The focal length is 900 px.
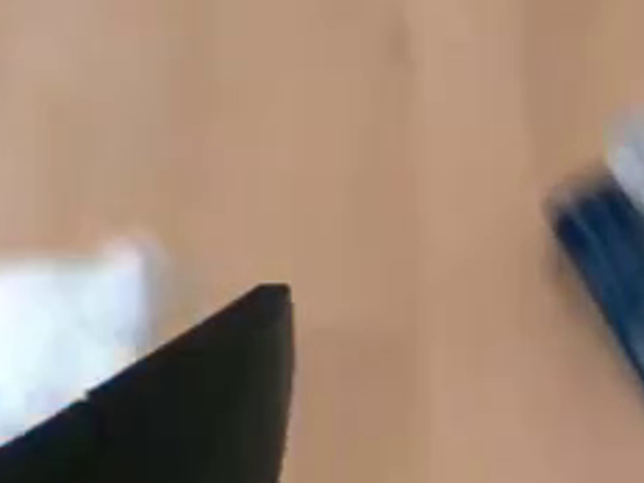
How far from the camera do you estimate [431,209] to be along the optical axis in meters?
0.332

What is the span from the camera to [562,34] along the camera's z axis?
14.03 inches

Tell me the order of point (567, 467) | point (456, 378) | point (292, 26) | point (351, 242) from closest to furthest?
point (567, 467), point (456, 378), point (351, 242), point (292, 26)

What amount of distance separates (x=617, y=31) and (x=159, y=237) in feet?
0.651

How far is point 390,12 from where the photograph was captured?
1.257ft

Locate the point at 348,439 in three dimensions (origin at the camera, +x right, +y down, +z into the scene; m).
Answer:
(0.009, 0.064, 0.298)

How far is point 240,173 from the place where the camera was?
36.1 centimetres

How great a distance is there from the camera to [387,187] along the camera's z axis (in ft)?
1.120

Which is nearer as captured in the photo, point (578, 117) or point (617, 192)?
point (617, 192)

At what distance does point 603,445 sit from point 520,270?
66mm

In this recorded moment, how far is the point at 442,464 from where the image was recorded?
0.287m

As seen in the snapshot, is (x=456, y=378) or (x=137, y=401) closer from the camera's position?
(x=137, y=401)

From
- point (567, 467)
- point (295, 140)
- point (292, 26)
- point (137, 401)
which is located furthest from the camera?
point (292, 26)

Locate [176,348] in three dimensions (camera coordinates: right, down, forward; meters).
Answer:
(-0.014, 0.010, 0.089)

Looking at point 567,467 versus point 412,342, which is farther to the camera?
point 412,342

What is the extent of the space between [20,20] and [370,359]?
24.8 cm

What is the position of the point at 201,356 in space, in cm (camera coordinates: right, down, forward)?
(-1.1, 1.0, 8.6)

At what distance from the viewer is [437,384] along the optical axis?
30.0cm

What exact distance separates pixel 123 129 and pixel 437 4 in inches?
5.62

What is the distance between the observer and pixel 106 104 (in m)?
0.397

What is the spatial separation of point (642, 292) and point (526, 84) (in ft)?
0.358

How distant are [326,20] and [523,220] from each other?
0.436 ft

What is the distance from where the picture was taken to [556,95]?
0.342 m
